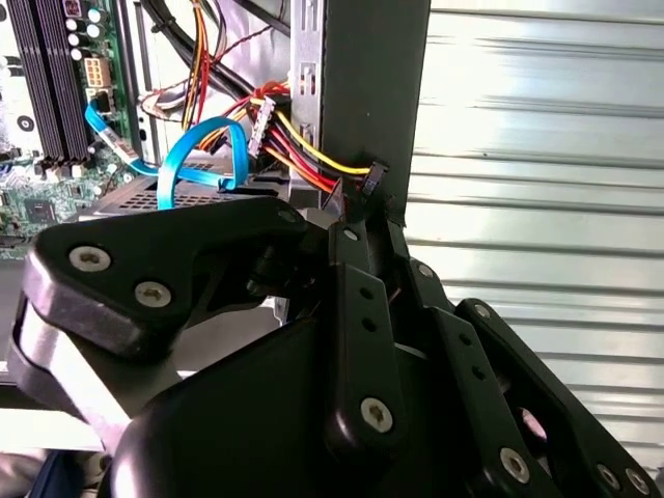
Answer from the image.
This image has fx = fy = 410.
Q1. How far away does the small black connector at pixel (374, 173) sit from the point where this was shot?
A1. In this image, the depth of the small black connector at pixel (374, 173) is roughly 159 mm.

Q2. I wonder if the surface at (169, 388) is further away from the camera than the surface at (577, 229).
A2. No

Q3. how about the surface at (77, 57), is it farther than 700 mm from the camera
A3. No

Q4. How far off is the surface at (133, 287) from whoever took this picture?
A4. The picture puts the surface at (133, 287) at a depth of 70 mm.

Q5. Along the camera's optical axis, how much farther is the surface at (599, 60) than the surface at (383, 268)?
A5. The surface at (599, 60) is more remote from the camera than the surface at (383, 268) by 170 mm.

